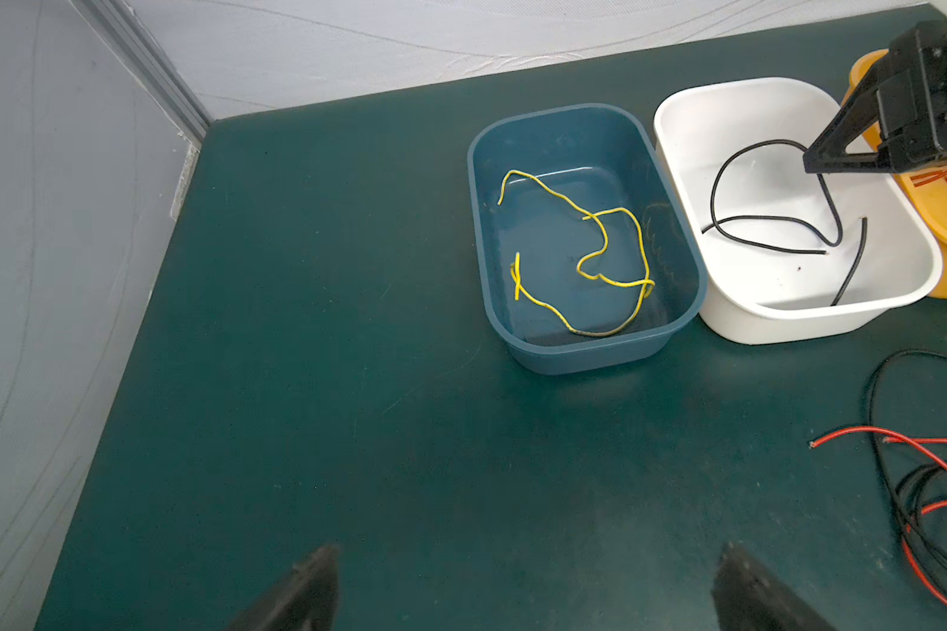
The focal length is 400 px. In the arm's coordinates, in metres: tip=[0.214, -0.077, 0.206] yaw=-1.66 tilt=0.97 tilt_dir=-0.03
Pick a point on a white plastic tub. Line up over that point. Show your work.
White plastic tub: pixel (905, 271)
Where the gripper would land: (544, 577)
Error right in the picture ≈ 0.278 m
Error up in the picture ≈ 0.184 m
Picture right, in the arm's axes = (cos(yaw), sin(yaw)) = (cos(-1.66), sin(-1.66)) = (-0.089, -0.996)
Picture up, in the arm's axes = (-sin(yaw), cos(yaw)) = (0.996, -0.089)
Move = error right * picture right + error up * picture up = 0.278 * (-0.089, -0.996) + 0.184 * (0.996, -0.089) = (0.159, -0.293) m
Goal = tip + move = (0.214, -0.077) + (0.159, -0.293) = (0.373, -0.370) m
Length of the move = sqrt(0.159^2 + (-0.293)^2) = 0.333 m
Already lined up (within 0.02 m)? 0.333 >= 0.02, so no
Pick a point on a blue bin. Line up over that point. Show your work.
Blue bin: pixel (583, 147)
Where the gripper would land: (544, 577)
Error right in the picture ≈ 0.055 m
Error up in the picture ≈ 0.364 m
Picture right, in the arm's axes = (cos(yaw), sin(yaw)) = (cos(-1.66), sin(-1.66)) = (-0.089, -0.996)
Picture up, in the arm's axes = (-sin(yaw), cos(yaw)) = (0.996, -0.089)
Move = error right * picture right + error up * picture up = 0.055 * (-0.089, -0.996) + 0.364 * (0.996, -0.089) = (0.358, -0.087) m
Goal = tip + move = (0.214, -0.077) + (0.358, -0.087) = (0.572, -0.164) m
Length of the move = sqrt(0.358^2 + (-0.087)^2) = 0.368 m
Already lined up (within 0.02 m)? 0.368 >= 0.02, so no
